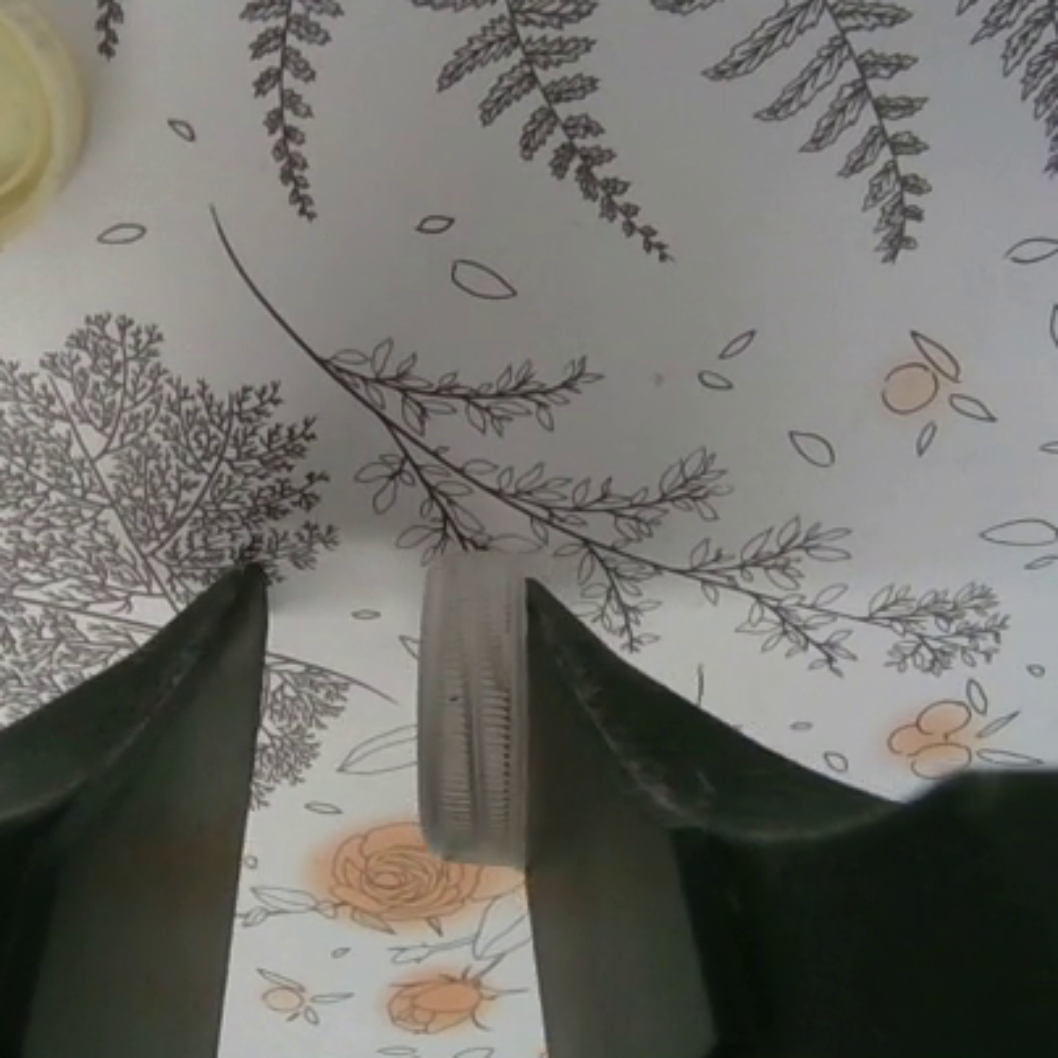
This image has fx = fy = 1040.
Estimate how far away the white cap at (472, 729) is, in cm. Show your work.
Actual size ≈ 4.0 cm
Edges: (472, 555), (472, 862)
Apparent size = 862 - 555 = 307 px
Depth = focal length · actual size / apparent size = 1040 · 4.0 / 307 = 13.6 cm
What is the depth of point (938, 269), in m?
0.127
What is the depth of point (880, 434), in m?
0.138
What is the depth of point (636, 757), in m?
0.082
